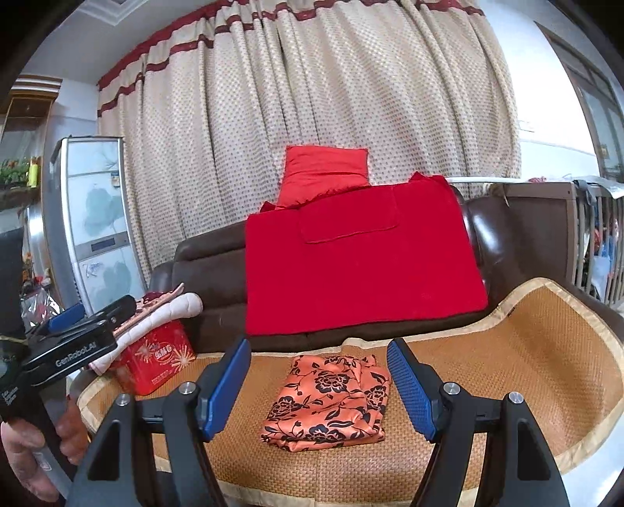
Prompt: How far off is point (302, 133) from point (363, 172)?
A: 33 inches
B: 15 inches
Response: B

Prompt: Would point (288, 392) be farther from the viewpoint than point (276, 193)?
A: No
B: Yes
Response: A

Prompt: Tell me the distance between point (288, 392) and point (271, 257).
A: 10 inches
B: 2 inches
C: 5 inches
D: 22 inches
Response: D

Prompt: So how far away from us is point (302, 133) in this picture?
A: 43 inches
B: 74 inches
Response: A

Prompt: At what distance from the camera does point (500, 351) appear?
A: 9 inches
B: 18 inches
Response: B

